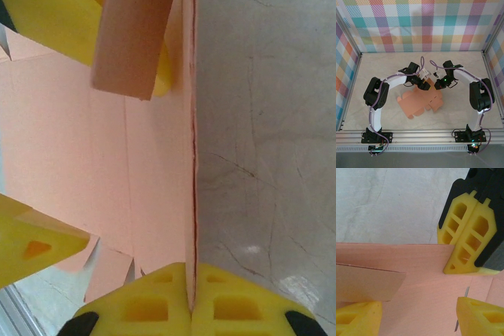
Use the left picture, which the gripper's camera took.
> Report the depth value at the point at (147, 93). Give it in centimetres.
around 9.4 centimetres
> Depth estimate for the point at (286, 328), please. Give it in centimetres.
around 5.6 centimetres
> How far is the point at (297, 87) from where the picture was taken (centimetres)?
around 13.1 centimetres
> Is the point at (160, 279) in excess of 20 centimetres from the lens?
nope
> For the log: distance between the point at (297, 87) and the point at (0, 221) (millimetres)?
around 125 millimetres
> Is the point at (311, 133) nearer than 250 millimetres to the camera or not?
yep
